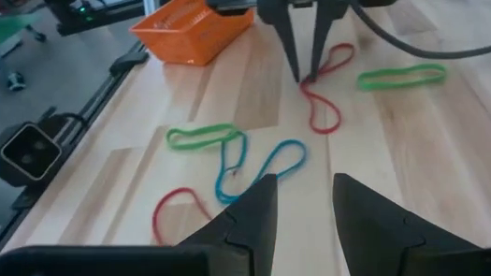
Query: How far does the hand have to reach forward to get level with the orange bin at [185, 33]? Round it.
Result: 27 cm
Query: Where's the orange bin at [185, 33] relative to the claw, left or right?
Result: left
